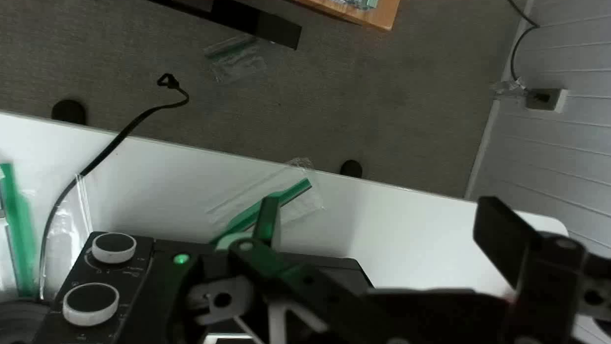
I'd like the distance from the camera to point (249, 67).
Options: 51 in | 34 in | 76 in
51 in
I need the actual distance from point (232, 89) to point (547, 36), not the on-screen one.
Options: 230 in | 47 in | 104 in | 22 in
47 in
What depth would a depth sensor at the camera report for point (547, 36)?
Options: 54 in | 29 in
54 in
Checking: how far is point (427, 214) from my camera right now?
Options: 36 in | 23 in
23 in
